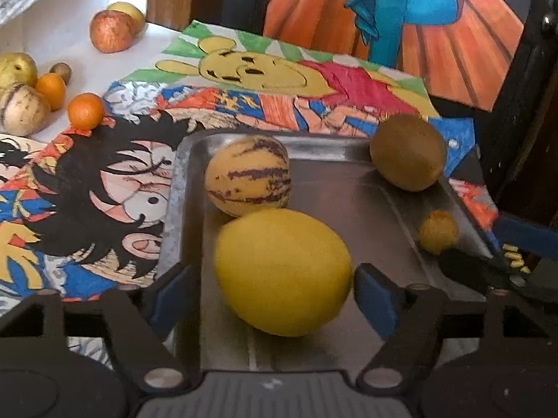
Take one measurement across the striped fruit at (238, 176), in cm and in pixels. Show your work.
Actual size: about 5.0 cm
Opposite edges: (204, 184), (289, 165)
Apparent size = sqrt((289 - 204)^2 + (184 - 165)^2) = 87 px
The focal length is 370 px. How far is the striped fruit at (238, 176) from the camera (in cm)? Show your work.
Depth = focal length * actual size / apparent size = 370 * 5.0 / 87 = 21.3 cm
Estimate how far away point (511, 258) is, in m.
0.226
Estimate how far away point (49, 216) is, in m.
0.193
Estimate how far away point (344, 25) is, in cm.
74.4
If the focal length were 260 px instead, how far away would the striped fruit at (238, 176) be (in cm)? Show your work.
Depth = focal length * actual size / apparent size = 260 * 5.0 / 87 = 14.9 cm
